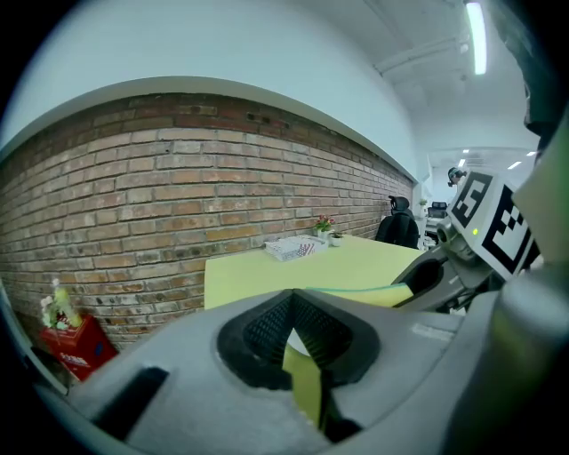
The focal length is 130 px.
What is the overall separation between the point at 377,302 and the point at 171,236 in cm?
61.4

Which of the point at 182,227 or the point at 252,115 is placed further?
the point at 252,115

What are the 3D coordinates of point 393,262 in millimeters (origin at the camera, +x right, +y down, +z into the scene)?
(388, 137, 410)

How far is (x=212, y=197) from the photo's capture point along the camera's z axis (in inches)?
18.83

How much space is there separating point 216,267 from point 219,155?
1.408 feet

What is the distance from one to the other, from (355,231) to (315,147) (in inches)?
27.35

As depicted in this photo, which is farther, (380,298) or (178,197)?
(178,197)

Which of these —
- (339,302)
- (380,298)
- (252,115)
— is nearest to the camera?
(339,302)

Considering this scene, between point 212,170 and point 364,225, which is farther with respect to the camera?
point 364,225

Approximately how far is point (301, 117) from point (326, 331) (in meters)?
0.884

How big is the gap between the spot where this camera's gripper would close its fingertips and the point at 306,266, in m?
0.347

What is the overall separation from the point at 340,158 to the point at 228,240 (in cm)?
85.4

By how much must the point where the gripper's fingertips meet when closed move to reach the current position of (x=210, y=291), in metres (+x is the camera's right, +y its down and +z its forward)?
(-0.206, 0.117, 0.185)

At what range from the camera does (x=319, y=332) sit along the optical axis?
0.224 ft

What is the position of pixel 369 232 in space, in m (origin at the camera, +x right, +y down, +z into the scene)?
(0.764, 0.064, 1.146)

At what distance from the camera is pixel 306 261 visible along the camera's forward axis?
1.556ft

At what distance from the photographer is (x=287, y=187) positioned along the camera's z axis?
2.124 feet

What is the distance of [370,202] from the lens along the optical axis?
3.605 feet

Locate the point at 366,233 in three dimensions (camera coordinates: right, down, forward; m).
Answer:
(0.717, 0.070, 1.117)

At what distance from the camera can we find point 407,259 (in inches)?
16.49

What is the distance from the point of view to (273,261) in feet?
1.575

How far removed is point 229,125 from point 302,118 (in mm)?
414

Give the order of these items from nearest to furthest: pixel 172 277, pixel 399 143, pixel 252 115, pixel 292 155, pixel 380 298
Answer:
pixel 380 298, pixel 172 277, pixel 252 115, pixel 292 155, pixel 399 143

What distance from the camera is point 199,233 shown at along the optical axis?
46.8 cm

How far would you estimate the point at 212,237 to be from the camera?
0.494 m

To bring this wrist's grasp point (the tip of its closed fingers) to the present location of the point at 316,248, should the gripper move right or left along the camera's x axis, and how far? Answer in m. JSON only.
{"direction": "right", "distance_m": 0.116}

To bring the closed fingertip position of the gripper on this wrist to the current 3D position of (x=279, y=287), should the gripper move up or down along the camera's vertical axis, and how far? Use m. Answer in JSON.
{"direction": "down", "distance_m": 0.107}
